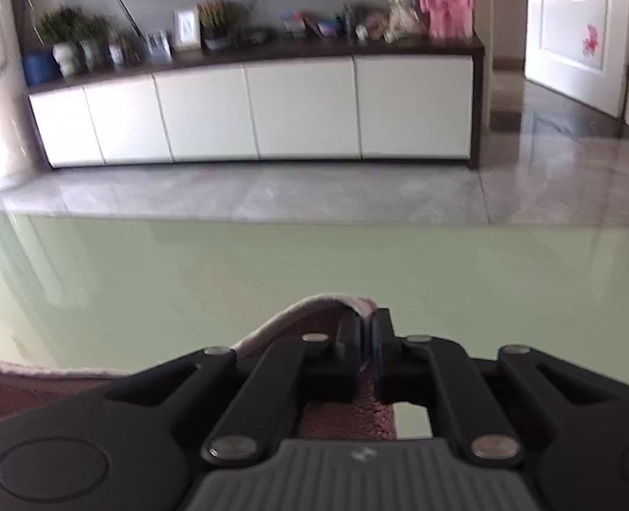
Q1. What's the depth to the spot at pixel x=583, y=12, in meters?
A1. ~1.624 meters.

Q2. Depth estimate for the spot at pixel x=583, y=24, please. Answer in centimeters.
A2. ~166.3 centimeters.

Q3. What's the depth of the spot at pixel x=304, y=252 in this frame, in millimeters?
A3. ~389 millimeters.

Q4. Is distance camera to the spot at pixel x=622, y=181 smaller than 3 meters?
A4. Yes.

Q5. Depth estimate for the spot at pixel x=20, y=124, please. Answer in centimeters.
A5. ~174.0 centimeters.

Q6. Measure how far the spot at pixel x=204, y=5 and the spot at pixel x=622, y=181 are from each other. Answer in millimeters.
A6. ~1709 millimeters.

